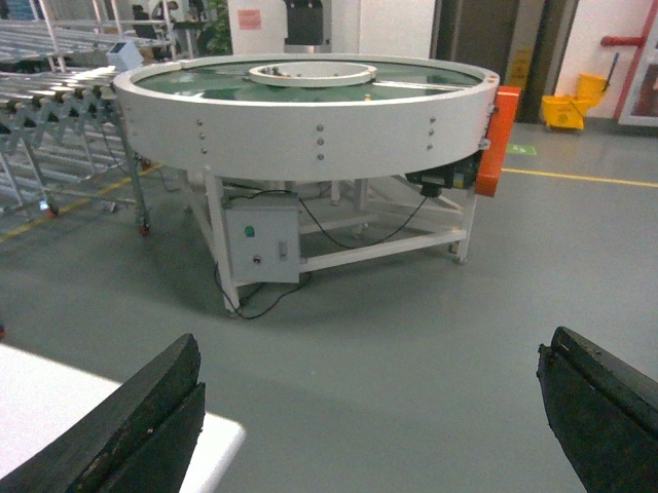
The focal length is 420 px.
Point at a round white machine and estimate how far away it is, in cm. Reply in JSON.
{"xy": [319, 125], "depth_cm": 127.1}
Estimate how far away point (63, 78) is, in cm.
209.5
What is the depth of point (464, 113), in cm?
147.1
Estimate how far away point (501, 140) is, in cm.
166.8
